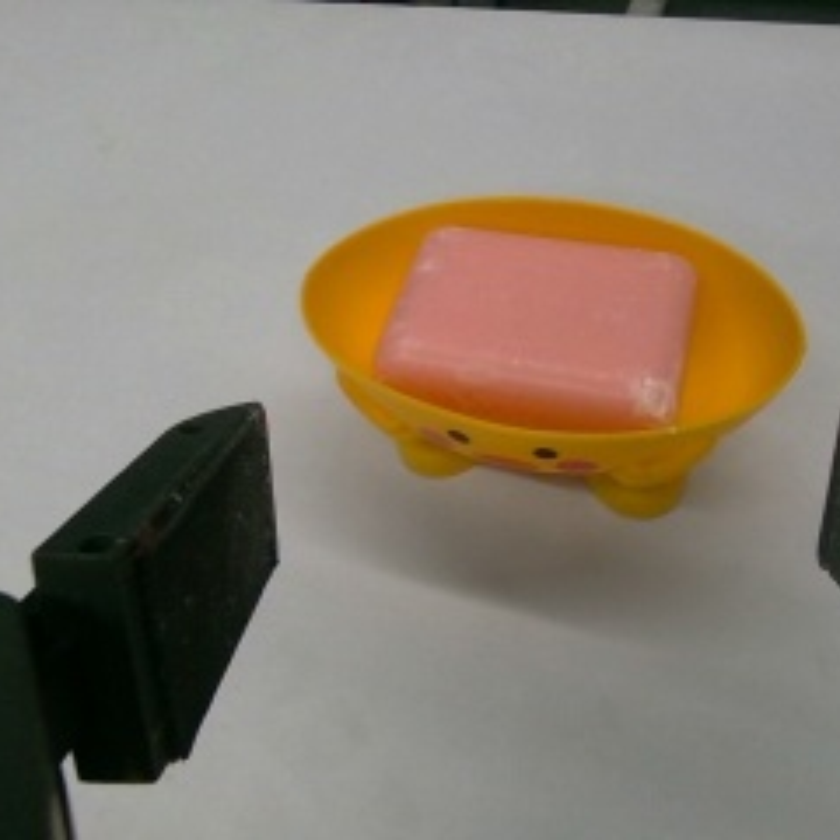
- I'd like the distance from the camera to the dish. I need it in centimetres. Leave out the unit.
= 19.3
- How much does the dish measure along its longest side, in centimetres? Leave out the unit.
= 12.2
